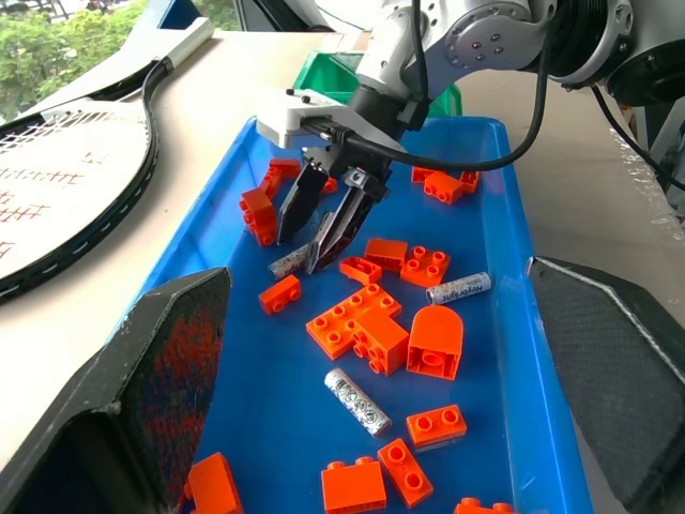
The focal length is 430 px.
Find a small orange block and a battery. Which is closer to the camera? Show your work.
Small orange block: at (410, 479), depth ≈ 20.9 cm
Battery: at (355, 401), depth ≈ 23.8 cm
Comparison: 20.9 < 23.8
Closer to the camera: small orange block
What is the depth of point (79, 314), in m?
0.315
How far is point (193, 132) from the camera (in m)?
0.500
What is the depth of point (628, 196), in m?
0.373
